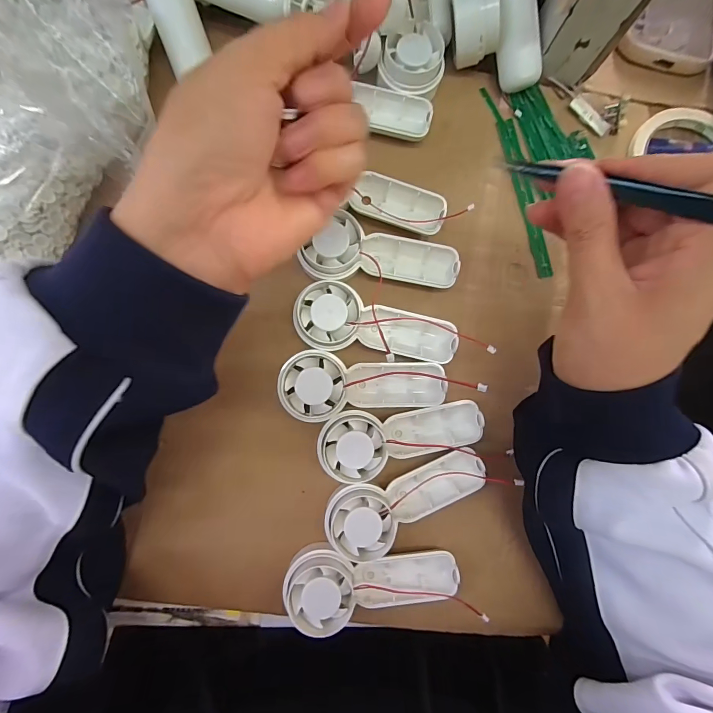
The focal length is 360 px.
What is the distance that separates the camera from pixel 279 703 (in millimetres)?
203

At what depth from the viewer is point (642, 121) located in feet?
0.943

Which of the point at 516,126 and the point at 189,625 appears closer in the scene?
the point at 189,625

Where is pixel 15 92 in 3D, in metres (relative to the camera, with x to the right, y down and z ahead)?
(-0.190, -0.147, 0.203)

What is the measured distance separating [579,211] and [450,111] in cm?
17.1

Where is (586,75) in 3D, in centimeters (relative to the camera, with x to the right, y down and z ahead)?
(17.7, -21.6, 28.1)

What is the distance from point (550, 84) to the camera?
0.937 ft

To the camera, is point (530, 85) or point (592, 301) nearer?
point (592, 301)

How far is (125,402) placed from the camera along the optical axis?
0.140 meters

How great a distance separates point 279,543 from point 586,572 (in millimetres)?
192

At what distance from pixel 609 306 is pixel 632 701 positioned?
209 millimetres

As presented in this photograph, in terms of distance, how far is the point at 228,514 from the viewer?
0.251 m

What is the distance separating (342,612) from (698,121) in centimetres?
45.0

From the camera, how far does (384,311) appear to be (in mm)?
251

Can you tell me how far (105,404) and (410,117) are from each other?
0.266 metres

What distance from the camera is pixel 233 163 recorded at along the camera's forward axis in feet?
0.439

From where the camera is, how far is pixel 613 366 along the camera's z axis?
16.7cm

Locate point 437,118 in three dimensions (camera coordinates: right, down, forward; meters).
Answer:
(0.061, -0.180, 0.276)

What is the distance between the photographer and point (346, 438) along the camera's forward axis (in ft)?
0.768

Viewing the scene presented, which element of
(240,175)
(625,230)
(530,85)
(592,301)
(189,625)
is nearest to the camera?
(240,175)

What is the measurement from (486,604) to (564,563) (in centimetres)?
6.6

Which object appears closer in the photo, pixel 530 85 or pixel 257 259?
pixel 257 259

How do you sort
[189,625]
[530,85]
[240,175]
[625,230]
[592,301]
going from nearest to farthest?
[240,175], [592,301], [625,230], [189,625], [530,85]
